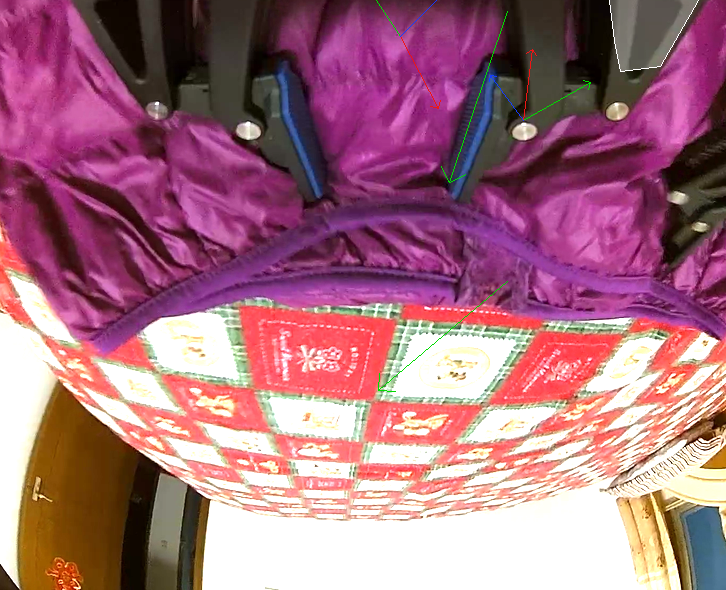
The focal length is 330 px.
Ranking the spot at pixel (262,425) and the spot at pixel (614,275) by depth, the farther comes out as the spot at pixel (262,425).
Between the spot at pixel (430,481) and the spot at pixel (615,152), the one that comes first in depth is the spot at pixel (615,152).
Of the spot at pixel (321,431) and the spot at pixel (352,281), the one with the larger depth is the spot at pixel (321,431).
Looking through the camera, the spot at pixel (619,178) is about 8.3 centimetres away.
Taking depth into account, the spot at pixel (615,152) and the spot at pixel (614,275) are 6.1 centimetres apart.
